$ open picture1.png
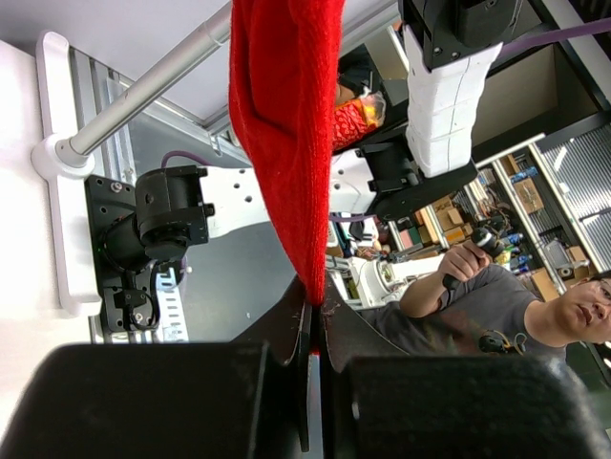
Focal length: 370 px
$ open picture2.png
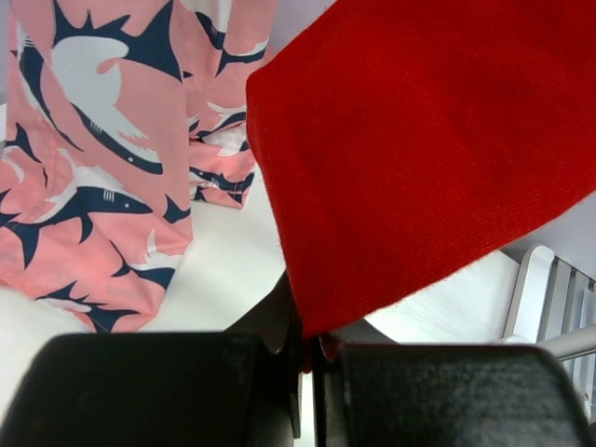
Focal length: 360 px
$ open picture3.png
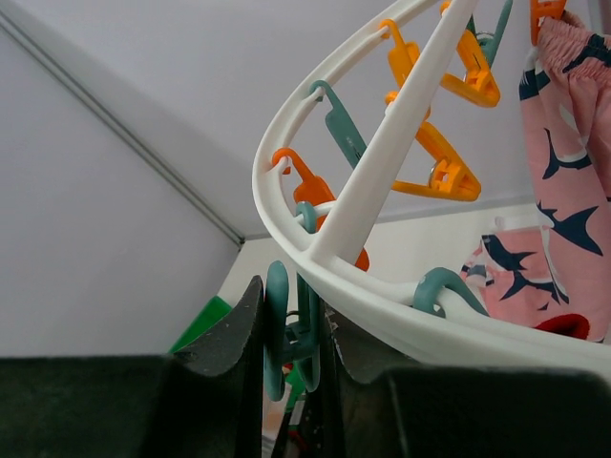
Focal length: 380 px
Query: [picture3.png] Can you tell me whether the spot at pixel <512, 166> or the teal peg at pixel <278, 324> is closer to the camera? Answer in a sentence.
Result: Between the spot at pixel <512, 166> and the teal peg at pixel <278, 324>, the one more in the foreground is the teal peg at pixel <278, 324>.
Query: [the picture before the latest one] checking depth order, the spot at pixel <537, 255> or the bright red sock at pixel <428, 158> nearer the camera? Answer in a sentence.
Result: Measured from the camera, the closer of the spot at pixel <537, 255> and the bright red sock at pixel <428, 158> is the bright red sock at pixel <428, 158>.
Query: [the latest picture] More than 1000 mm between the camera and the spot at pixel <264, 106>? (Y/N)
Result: N
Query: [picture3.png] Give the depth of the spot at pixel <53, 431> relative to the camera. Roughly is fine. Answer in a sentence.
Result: The spot at pixel <53, 431> appears at a camera distance of 30 mm.
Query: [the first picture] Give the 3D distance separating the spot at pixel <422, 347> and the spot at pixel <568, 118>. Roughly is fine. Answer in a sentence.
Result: The spot at pixel <568, 118> lies at a distance from the spot at pixel <422, 347> of about 3332 mm.
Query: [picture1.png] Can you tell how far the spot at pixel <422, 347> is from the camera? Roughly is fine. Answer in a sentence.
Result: The spot at pixel <422, 347> sits 1129 mm from the camera.
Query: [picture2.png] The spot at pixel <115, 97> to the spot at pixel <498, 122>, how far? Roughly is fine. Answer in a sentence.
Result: From the spot at pixel <115, 97> to the spot at pixel <498, 122> it is 253 mm.
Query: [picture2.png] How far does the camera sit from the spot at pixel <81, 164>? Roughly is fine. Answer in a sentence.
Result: The z-distance from the camera to the spot at pixel <81, 164> is 364 mm.
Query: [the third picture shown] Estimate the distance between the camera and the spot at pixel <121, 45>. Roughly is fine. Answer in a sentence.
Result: The spot at pixel <121, 45> appears at a camera distance of 716 mm.
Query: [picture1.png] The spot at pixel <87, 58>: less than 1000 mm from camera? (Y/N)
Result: Y
